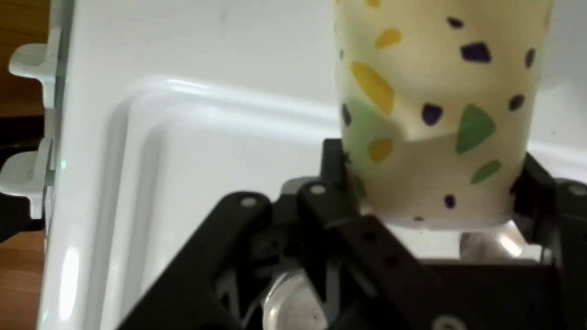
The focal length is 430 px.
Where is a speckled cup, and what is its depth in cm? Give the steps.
Position in the image: (447, 76)
Opposite edges: (337, 67), (540, 67)
Apparent size = 540 - 337 = 203 px
True size ≈ 6.3 cm
Depth = focal length * true size / apparent size = 430 * 6.3 / 203 = 13.3 cm
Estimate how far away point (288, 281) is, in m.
0.25
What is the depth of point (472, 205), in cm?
14.3
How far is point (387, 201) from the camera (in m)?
0.14
